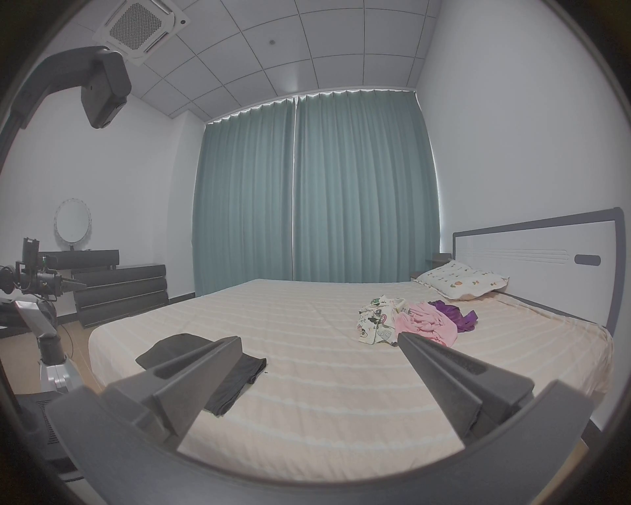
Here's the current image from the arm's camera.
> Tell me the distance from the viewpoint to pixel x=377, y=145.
1.759 metres
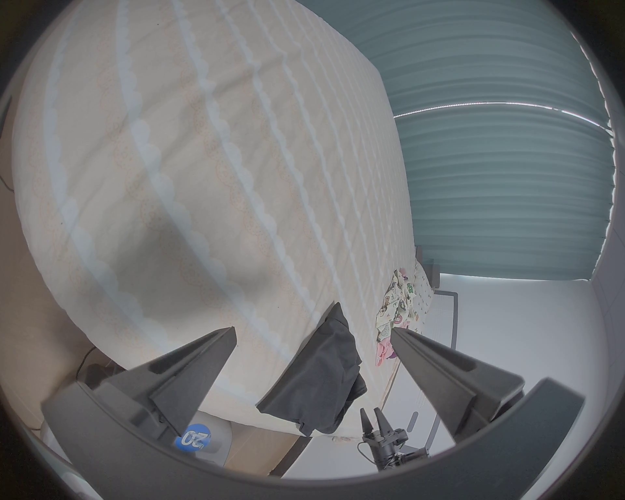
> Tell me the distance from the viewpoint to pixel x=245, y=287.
0.166 metres
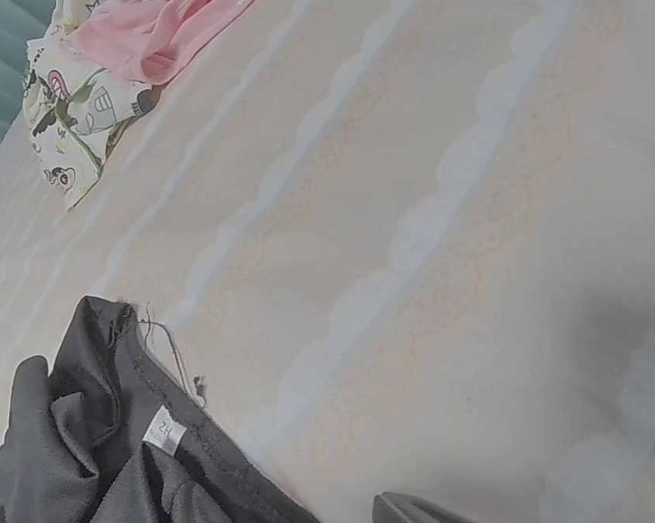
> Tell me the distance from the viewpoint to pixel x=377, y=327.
0.126 metres
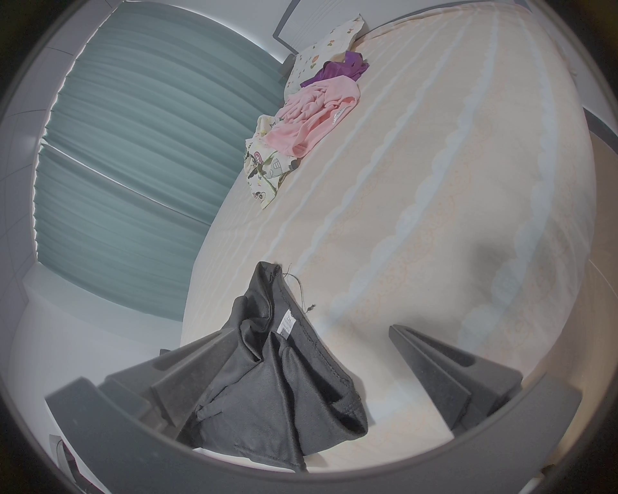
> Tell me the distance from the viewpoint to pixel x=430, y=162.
0.109 metres
